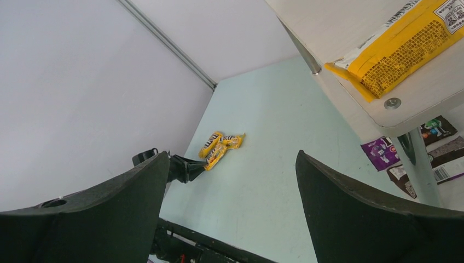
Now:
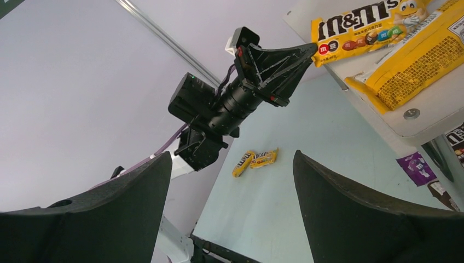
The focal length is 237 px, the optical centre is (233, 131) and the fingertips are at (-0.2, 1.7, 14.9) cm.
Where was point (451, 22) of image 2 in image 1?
[437, 5]
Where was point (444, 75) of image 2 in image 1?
[428, 61]
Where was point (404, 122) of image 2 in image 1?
[384, 111]
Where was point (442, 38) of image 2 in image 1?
[428, 22]
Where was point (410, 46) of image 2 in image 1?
[394, 30]
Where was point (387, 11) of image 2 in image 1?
out of view
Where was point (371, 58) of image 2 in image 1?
[351, 42]
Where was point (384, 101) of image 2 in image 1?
[369, 88]
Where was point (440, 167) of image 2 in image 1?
[406, 152]
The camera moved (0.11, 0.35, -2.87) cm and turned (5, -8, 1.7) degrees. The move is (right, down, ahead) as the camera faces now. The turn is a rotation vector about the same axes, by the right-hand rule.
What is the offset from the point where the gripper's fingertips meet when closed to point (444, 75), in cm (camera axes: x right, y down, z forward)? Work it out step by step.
Match in image 1: (428, 61)
Lens distortion: small
With the camera's turn undone = (428, 61) rotated by (-5, 8, -1.7) degrees = (483, 68)
Parallax in x = 483 - 444 = 39 px
Pixels from centre = 483 - 233 = 250 px
Depth = (focal length * move right - pixels from centre * move ahead) / parallax = (237 * 0.11 - 250 * (-2.87)) / 39 = (26.07 - (-717.5)) / 39 = 743.57 / 39 = 19.1 cm
Right of the camera ~ 17.2 cm
Down from the camera ~ -4.6 cm
Offset = (right, down, depth) - fingertips = (17.2, -4.6, 19.1) - (-0.2, 1.7, 14.9) = (17.4, -6.3, 4.2) cm
Is that point where the fingertips would close? no
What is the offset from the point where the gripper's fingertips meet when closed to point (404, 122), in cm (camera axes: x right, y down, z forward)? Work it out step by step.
Match in image 1: (384, 111)
Lens distortion: small
With the camera's turn undone = (384, 111) rotated by (-5, 8, -1.7) degrees = (434, 125)
Parallax in x = 434 - 404 = 30 px
Pixels from centre = 434 - 233 = 201 px
Depth = (focal length * move right - pixels from centre * move ahead) / parallax = (237 * 0.11 - 201 * (-2.87)) / 30 = (26.07 - (-576.87)) / 30 = 602.94 / 30 = 20.1 cm
Right of the camera ~ 14.7 cm
Down from the camera ~ -0.8 cm
Offset = (right, down, depth) - fingertips = (14.7, -0.8, 20.1) - (-0.2, 1.7, 14.9) = (14.9, -2.5, 5.2) cm
Is that point where the fingertips would close? no
